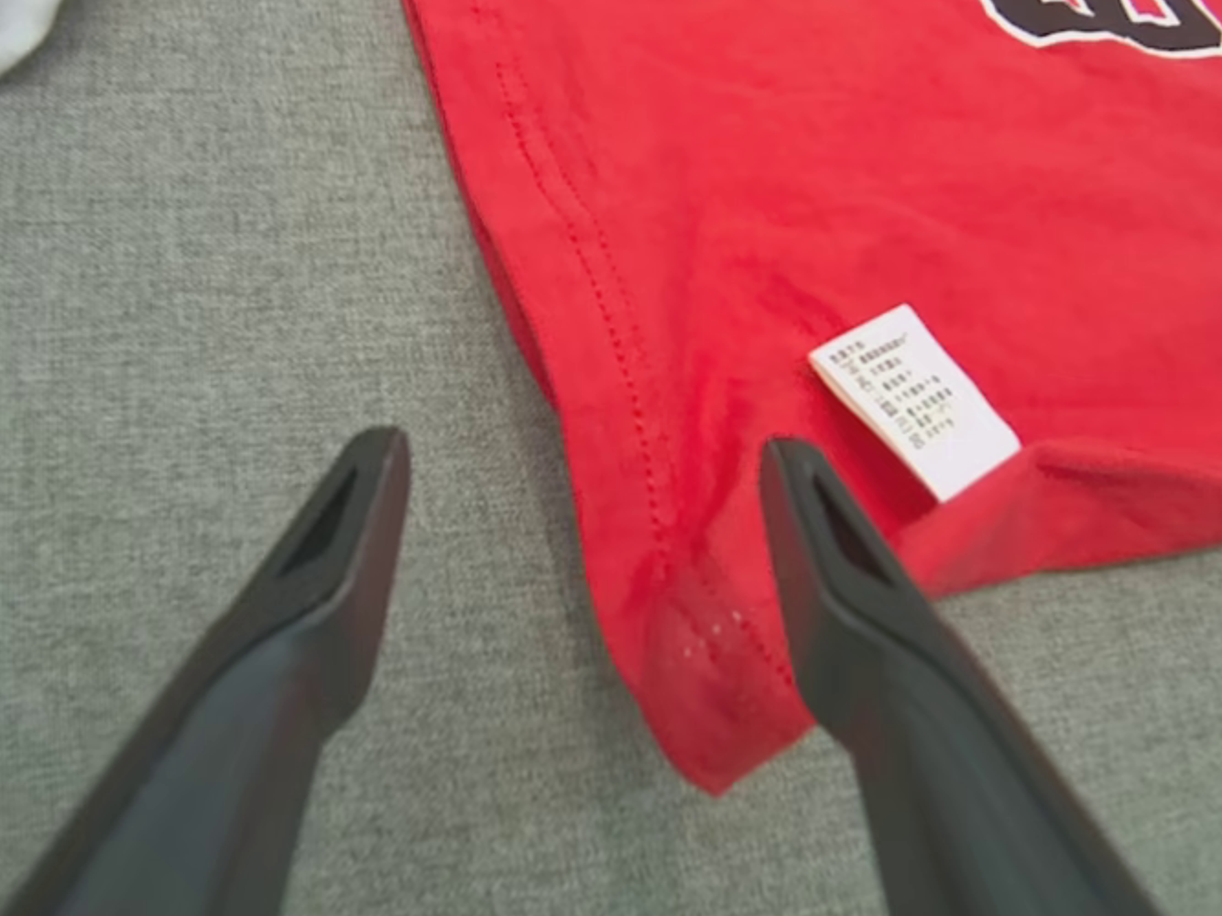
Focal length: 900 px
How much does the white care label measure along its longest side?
1.1 inches
